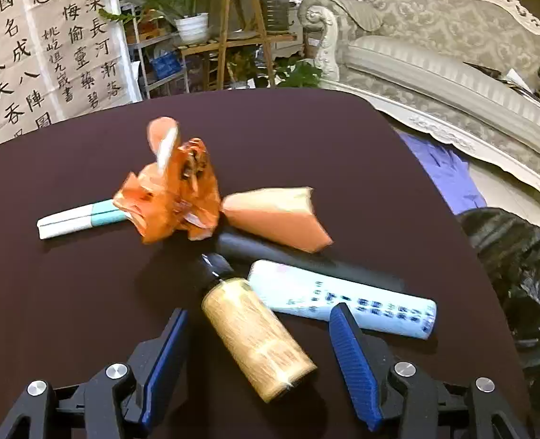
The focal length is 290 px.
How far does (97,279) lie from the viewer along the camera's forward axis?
14.0 centimetres

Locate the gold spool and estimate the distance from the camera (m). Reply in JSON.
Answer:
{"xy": [256, 340], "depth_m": 0.100}

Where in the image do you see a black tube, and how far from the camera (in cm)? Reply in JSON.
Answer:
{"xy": [289, 256], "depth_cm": 14.1}

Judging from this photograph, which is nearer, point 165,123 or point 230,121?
point 165,123

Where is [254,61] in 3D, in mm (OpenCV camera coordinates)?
(-72, -788, 1294)

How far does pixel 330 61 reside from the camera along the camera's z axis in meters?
1.458

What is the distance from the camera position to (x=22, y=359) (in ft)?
0.330

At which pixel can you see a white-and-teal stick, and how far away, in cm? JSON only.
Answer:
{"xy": [80, 221], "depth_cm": 16.2}

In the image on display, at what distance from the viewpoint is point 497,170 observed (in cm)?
130.4

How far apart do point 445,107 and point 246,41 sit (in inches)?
40.55

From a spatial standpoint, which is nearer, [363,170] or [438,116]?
[363,170]

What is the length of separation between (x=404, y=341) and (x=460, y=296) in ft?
0.157

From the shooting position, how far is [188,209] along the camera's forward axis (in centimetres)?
14.1

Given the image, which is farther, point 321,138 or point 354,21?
point 354,21

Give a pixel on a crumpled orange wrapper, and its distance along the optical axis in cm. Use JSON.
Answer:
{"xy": [173, 200], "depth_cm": 12.1}

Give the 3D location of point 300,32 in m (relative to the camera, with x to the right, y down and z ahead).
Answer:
(0.294, -1.753, 2.315)

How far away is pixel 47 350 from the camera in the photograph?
10.7cm

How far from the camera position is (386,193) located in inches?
7.47

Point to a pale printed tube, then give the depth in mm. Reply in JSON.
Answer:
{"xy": [367, 304], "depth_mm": 117}

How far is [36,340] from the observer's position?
0.110 metres

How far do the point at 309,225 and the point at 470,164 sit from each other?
1.637m

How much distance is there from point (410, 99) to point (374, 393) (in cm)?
160.9
